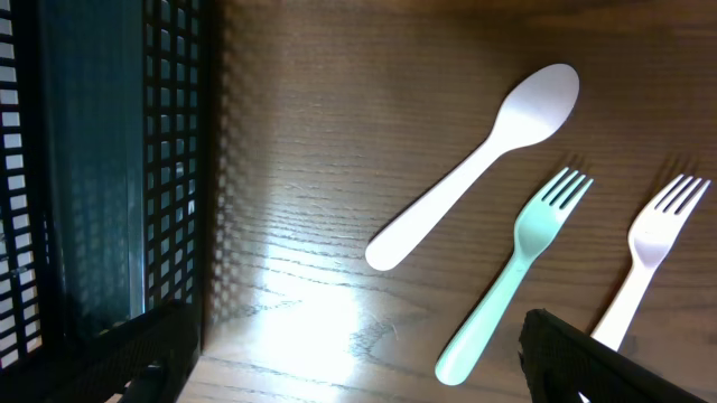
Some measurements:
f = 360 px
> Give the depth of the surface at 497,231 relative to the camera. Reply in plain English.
22.4 centimeters.
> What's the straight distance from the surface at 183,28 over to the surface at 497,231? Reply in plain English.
That's roughly 20.6 centimeters.
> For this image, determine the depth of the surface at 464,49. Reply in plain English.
Close to 20.1 centimeters.
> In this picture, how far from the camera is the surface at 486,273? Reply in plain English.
About 23.0 centimeters.
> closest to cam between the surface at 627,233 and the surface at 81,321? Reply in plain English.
That's the surface at 627,233.
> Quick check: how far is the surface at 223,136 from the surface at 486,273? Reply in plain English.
I'd say 18.6 centimeters.
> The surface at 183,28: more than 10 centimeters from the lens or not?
yes
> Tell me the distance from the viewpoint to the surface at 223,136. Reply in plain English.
I'd say 22.3 centimeters.
